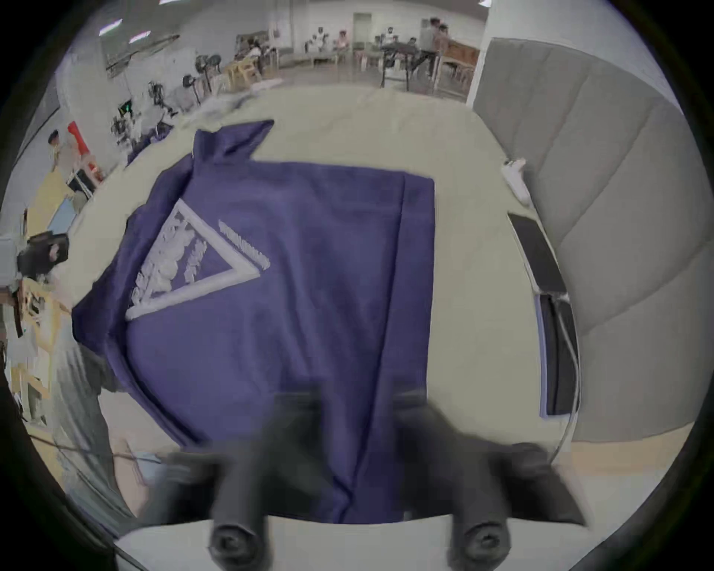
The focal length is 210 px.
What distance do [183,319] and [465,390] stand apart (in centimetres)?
32.3

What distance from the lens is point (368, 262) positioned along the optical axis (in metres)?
0.227

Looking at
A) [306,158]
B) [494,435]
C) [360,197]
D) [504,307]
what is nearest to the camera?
[494,435]

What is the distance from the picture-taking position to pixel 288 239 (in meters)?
0.246

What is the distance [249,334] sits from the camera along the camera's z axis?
7.62 inches

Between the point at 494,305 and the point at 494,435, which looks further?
the point at 494,305

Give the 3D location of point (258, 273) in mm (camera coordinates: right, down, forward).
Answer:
(-113, -15, 226)

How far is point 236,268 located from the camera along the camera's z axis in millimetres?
228

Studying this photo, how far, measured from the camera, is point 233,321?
0.199 m

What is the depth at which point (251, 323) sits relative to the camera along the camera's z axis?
198 millimetres

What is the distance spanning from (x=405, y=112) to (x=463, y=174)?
331 millimetres

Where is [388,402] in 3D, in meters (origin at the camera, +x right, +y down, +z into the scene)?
(0.028, 0.104, 0.168)

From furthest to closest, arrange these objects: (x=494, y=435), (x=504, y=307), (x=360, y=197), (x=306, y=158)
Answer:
(x=306, y=158) > (x=360, y=197) > (x=504, y=307) > (x=494, y=435)

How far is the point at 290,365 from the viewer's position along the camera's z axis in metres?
0.180

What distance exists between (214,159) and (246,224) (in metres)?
0.273

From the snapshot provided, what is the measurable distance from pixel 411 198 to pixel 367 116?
0.360 meters

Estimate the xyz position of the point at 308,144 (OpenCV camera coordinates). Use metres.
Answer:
(-0.097, -0.282, 0.352)

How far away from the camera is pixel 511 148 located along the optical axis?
1.209 feet

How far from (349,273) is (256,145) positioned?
15.16 inches

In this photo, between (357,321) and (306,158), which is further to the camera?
(306,158)

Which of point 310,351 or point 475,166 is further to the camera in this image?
point 475,166

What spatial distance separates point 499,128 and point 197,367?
0.840m

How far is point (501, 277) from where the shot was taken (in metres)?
0.232
